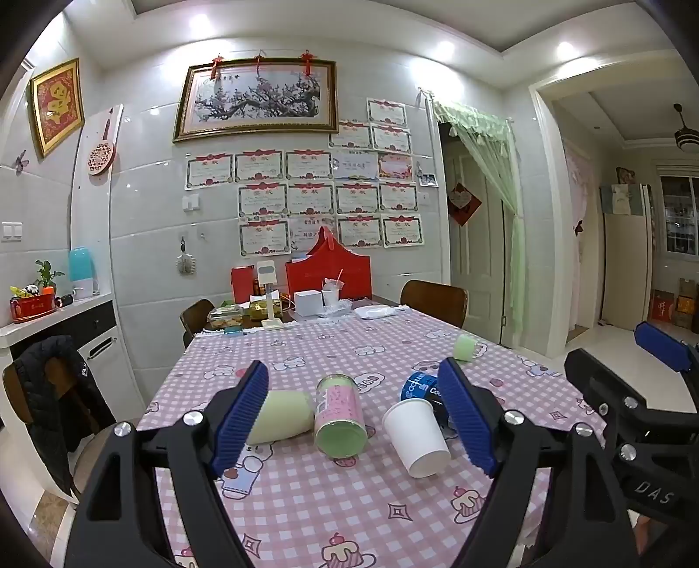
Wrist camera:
> I'd like to know which is nearer the camera: pixel 312,79 or pixel 503,228.
pixel 312,79
> Find a pink-and-green canister and give the pixel.
340,415
> please estimate depth for the small green cup at 465,347
21.4 inches
> I'd like the distance from the camera to the pale green cup at 279,415.
13.0 inches
> Please verify whether the lens is less than 8 inches from pixel 243,426. True or false?
true
> Can you see the white paper cup? True or false?
true
